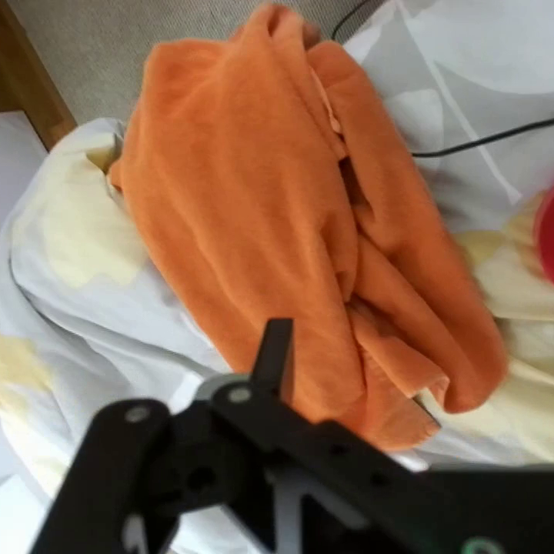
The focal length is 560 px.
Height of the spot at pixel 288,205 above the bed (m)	0.063
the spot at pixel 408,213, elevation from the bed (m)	0.025
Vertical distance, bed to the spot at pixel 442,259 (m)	0.023
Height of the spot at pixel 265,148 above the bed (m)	0.051
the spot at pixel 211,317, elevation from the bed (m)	0.053
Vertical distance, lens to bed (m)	0.526
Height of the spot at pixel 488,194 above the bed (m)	0.000
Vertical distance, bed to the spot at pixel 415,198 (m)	0.028
